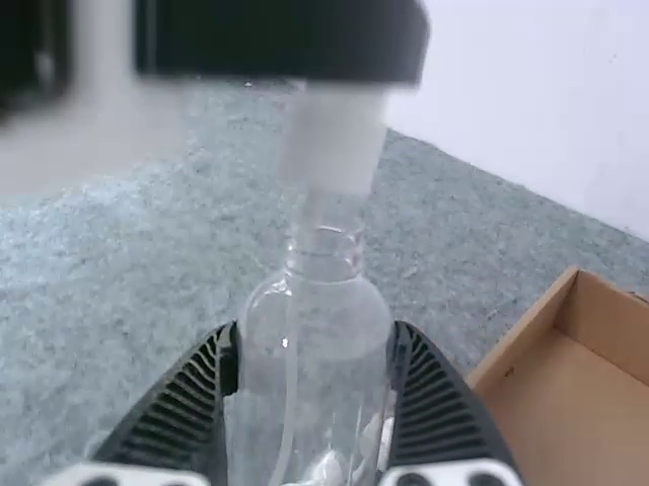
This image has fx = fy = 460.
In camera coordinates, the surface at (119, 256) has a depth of 29.9 cm.
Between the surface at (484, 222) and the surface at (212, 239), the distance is 21.1 cm.
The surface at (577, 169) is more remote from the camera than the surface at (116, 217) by 8.0 cm.
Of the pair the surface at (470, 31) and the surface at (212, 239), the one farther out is the surface at (470, 31).
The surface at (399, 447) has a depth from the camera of 8.5 cm.
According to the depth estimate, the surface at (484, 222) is 36.7 cm from the camera.
